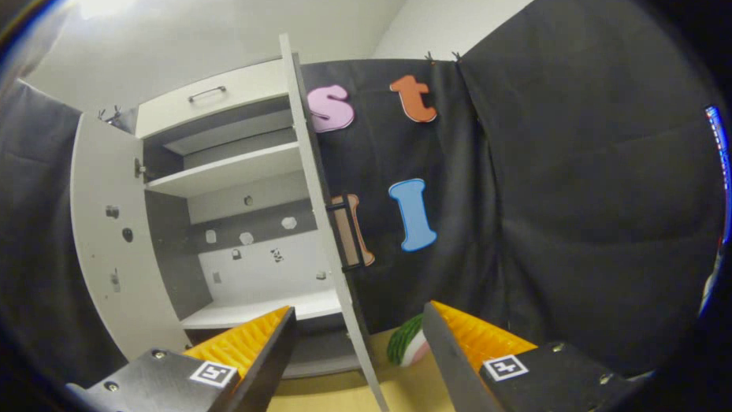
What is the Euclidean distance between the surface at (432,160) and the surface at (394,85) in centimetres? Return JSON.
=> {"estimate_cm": 43.2}
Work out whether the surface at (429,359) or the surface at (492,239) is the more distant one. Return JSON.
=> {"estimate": "surface at (492,239)"}
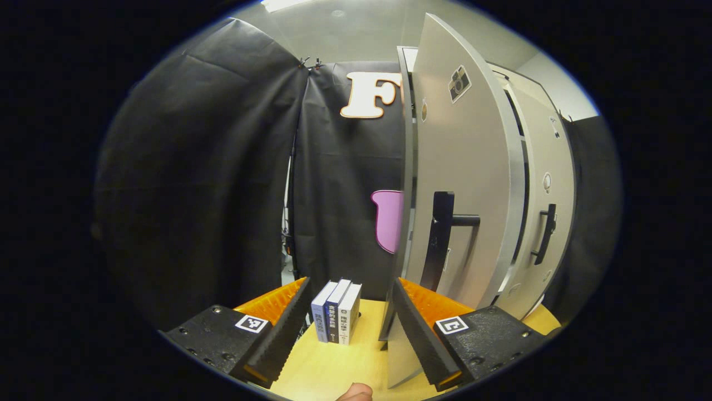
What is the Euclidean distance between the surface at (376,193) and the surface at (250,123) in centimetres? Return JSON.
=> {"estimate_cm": 55.8}
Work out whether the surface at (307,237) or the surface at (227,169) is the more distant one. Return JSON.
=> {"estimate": "surface at (307,237)"}
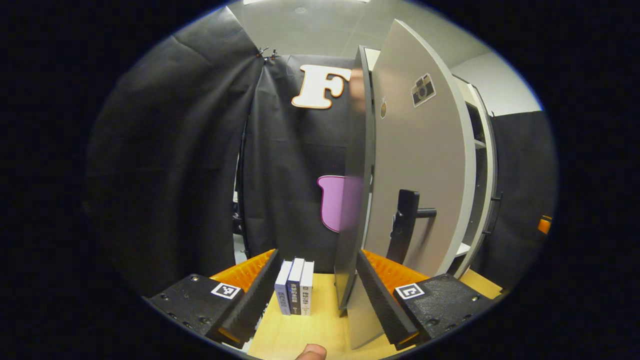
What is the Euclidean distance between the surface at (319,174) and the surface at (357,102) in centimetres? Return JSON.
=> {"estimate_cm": 36.8}
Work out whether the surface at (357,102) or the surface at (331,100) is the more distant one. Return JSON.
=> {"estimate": "surface at (331,100)"}
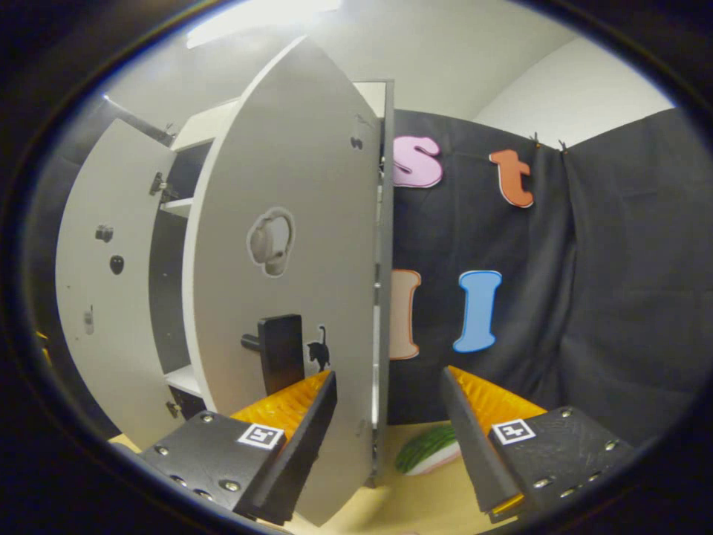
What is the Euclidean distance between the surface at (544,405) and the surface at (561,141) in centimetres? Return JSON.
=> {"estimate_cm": 145.9}
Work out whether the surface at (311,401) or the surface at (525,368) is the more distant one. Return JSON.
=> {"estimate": "surface at (525,368)"}
